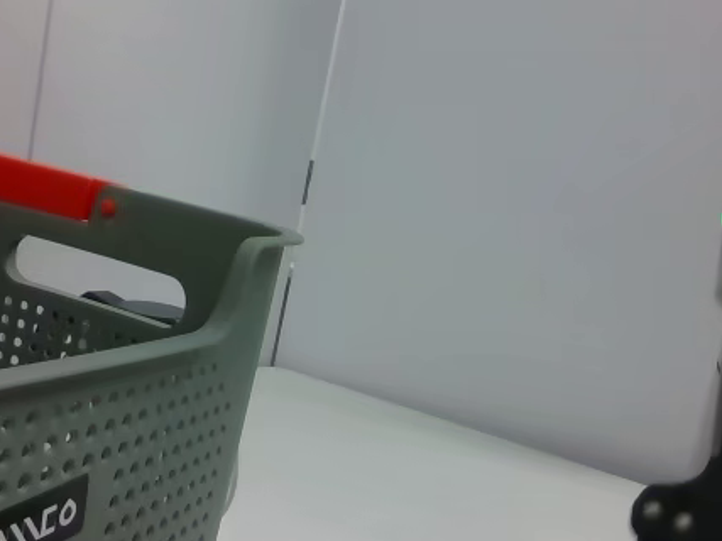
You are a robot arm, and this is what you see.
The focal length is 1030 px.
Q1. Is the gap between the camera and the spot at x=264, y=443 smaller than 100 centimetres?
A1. yes

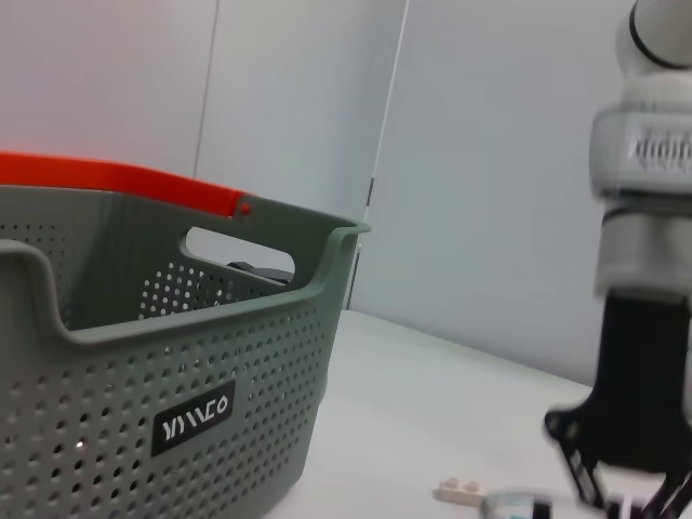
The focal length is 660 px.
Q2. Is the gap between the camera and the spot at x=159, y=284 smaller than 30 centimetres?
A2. no

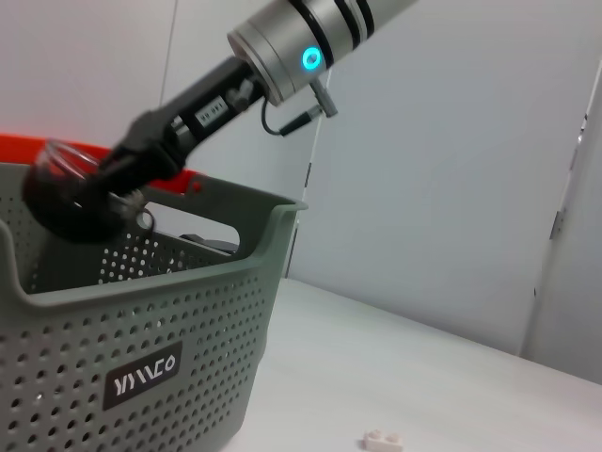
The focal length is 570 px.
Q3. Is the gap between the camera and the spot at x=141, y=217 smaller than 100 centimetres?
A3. yes

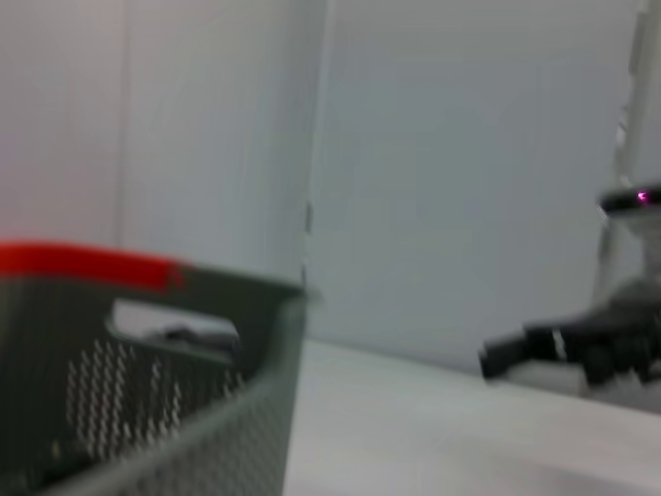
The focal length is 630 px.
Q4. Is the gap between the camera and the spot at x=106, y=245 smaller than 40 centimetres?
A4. no

